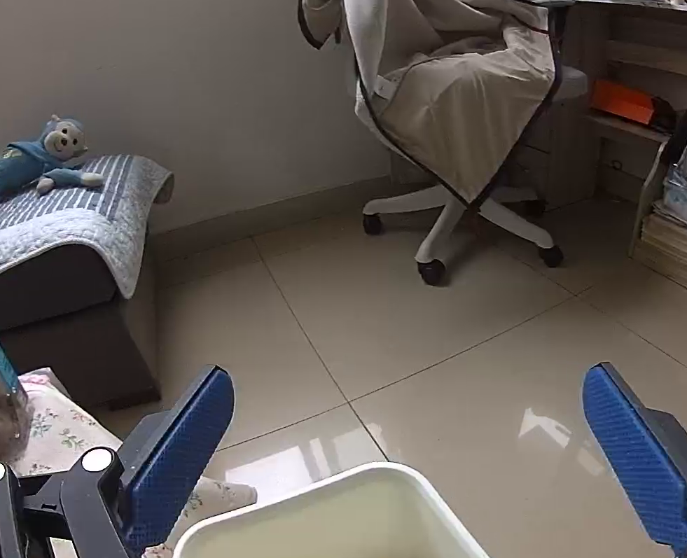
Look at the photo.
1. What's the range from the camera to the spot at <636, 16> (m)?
about 0.950 m
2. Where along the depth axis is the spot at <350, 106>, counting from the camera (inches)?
about 50.4 in
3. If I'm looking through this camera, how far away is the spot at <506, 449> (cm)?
about 61.2 cm
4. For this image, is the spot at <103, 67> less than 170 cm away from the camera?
yes
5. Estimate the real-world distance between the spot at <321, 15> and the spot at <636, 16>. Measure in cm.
about 100.2 cm
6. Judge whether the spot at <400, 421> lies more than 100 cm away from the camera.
no
